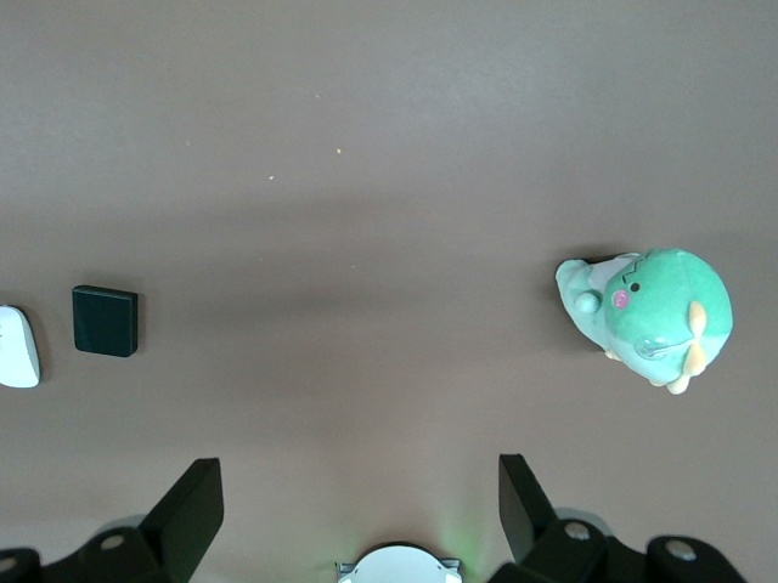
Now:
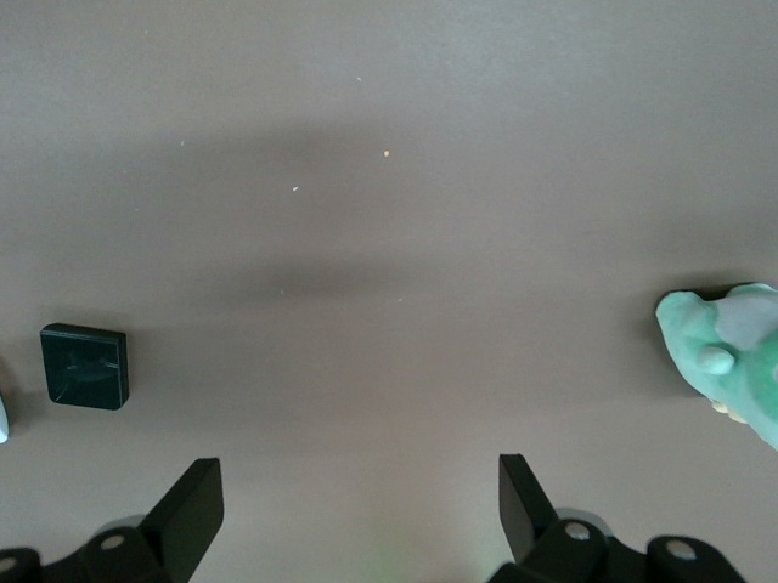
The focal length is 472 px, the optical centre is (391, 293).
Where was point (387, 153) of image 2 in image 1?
[339, 151]
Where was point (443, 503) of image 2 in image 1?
[395, 448]
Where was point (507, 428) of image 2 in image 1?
[444, 378]
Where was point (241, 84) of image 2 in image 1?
[232, 100]
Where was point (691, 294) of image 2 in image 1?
[579, 261]
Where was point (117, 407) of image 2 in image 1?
[128, 355]
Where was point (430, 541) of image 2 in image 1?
[386, 484]
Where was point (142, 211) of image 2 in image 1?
[156, 195]
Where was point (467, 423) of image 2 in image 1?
[411, 373]
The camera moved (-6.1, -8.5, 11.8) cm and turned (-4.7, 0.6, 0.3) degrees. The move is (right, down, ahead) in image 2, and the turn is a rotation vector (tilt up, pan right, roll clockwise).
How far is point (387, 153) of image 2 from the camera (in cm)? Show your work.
Same point in image 1: (339, 151)
Lens distortion: small
Without the rotation = (339, 151) rotated by (4.7, -0.6, -0.3) degrees = (332, 108)
Disparity in x = 332 - 387 = -55 px
Pixels from centre = 332 - 391 = -59 px
Depth = (focal length × move right - pixels from centre × move ahead) / disparity = (472 × (-6.1) - (-59) × 11.8) / (-55) = (-2879.2 - (-696.2)) / (-55) = -2183 / (-55) = 39.7 cm
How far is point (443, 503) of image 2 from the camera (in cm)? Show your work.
Same point in image 1: (395, 448)
Lens distortion: small
Without the rotation = (395, 448) rotated by (4.7, -0.6, -0.3) degrees = (391, 406)
Disparity in y = 406 - 503 = -97 px
Pixels from centre = 406 - 293 = 113 px
Depth = (focal length × move down - pixels from centre × move ahead) / disparity = (472 × (-8.5) - 113 × 11.8) / (-97) = (-4012 - 1333.4) / (-97) = -5345.4 / (-97) = 55.1 cm
